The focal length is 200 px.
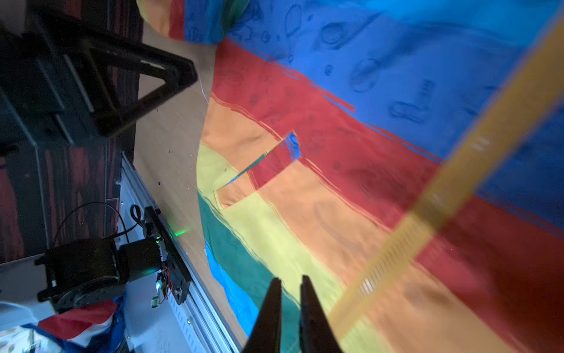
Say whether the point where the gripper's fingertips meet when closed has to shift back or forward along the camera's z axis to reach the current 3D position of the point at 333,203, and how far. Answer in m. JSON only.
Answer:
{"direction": "forward", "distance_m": 0.056}

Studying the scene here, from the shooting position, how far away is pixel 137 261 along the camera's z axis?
0.338 metres

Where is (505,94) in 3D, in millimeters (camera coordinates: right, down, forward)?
(104, -35, 92)

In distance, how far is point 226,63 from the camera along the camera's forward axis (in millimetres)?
219

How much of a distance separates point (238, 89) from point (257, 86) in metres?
0.030

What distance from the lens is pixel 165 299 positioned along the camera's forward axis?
0.394m

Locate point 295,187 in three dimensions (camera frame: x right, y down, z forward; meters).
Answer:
(0.011, 0.010, 0.172)

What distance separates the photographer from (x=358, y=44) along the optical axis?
0.421 feet

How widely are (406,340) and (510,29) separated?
6.51 inches

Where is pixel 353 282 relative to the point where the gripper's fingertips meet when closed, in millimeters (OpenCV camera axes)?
(52, 23, 51)

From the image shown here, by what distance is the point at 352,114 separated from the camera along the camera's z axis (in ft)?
0.448

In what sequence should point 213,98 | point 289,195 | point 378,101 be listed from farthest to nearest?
1. point 213,98
2. point 289,195
3. point 378,101

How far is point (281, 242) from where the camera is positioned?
18.7 centimetres

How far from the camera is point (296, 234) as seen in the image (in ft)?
0.574

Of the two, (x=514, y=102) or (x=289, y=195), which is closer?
(x=514, y=102)

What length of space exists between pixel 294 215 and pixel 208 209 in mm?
140

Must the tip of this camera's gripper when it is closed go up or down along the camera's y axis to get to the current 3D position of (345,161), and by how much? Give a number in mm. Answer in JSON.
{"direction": "up", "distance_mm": 60}

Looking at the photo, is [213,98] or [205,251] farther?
[205,251]

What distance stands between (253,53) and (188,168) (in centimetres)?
20.7

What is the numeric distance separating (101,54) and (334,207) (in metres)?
0.172

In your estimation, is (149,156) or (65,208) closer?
(149,156)

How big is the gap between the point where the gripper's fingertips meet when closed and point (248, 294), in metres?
0.156

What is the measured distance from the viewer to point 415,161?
0.382 feet

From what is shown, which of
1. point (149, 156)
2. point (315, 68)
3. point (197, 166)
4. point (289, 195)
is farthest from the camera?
point (149, 156)

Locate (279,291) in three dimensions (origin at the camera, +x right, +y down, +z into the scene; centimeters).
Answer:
(-0.1, 4.6, 8.4)

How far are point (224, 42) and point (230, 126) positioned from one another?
87mm
